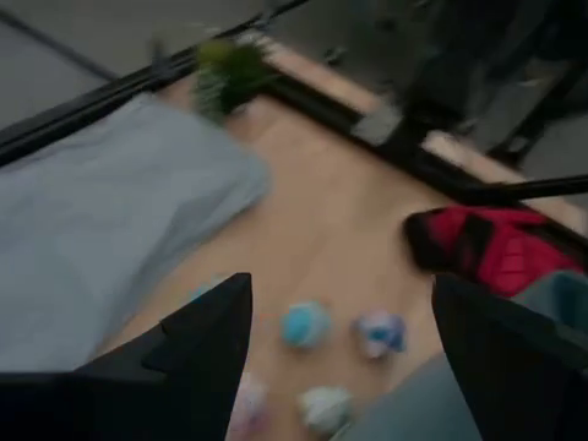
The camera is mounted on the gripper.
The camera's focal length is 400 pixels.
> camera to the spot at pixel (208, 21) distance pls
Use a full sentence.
Along the camera's viewing axis, the spot at pixel (208, 21) is 275.0 centimetres out.
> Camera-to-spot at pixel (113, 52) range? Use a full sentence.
In camera coordinates, the spot at pixel (113, 52) has a depth of 225.8 centimetres.
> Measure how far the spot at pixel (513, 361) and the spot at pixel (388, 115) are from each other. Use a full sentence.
Measured point to point, the spot at pixel (513, 361) and the spot at pixel (388, 115) are 69.8 centimetres apart.
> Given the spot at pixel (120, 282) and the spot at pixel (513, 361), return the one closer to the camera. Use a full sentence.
Of the spot at pixel (120, 282) and the spot at pixel (513, 361), the one in front from the camera's view is the spot at pixel (513, 361).
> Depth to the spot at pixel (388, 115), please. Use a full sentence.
Looking through the camera, the spot at pixel (388, 115) is about 72.0 centimetres away.
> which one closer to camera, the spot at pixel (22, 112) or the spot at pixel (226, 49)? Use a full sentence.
Of the spot at pixel (22, 112) and the spot at pixel (226, 49), the camera is closer to the spot at pixel (226, 49).
